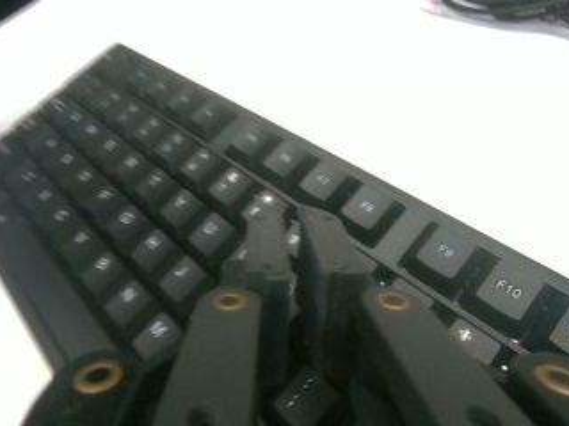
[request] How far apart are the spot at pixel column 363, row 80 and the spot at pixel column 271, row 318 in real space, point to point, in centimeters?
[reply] 16.2 centimeters
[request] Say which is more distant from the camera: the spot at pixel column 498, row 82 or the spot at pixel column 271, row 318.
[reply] the spot at pixel column 498, row 82
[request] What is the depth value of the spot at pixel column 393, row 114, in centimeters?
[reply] 18.4 centimeters
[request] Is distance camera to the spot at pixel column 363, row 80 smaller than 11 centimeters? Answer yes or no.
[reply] no
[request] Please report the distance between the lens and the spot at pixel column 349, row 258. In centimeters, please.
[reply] 7.8 centimeters
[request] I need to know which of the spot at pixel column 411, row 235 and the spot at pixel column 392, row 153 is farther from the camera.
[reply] the spot at pixel column 392, row 153
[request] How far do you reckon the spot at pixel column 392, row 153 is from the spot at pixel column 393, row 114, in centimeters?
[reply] 2.4 centimeters
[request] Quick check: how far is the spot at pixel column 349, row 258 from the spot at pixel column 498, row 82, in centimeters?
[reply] 15.1 centimeters
